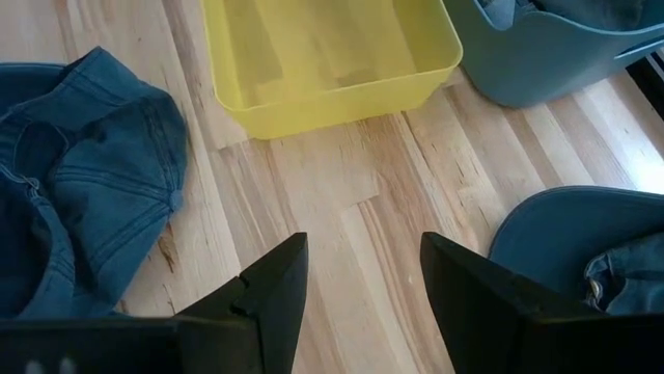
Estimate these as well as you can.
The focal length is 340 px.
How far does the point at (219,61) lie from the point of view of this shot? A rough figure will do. 29 centimetres
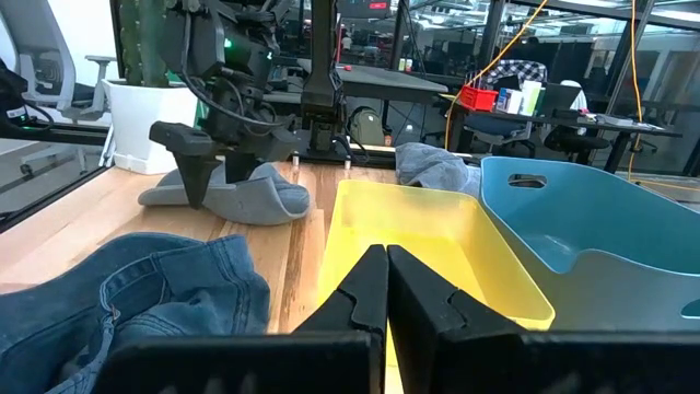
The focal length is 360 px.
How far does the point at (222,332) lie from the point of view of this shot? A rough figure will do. 28 centimetres
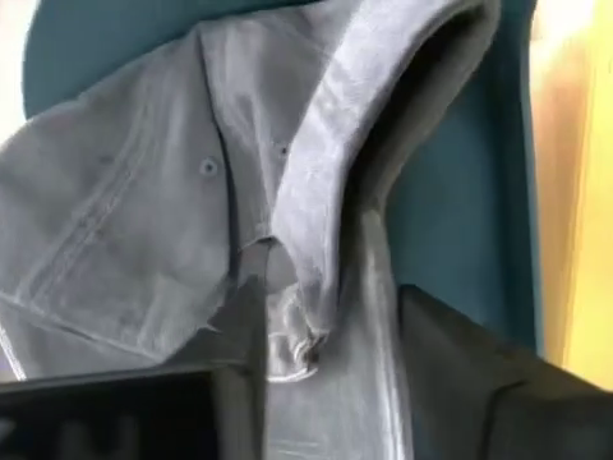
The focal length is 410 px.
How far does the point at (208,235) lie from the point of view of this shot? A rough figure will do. 18 centimetres
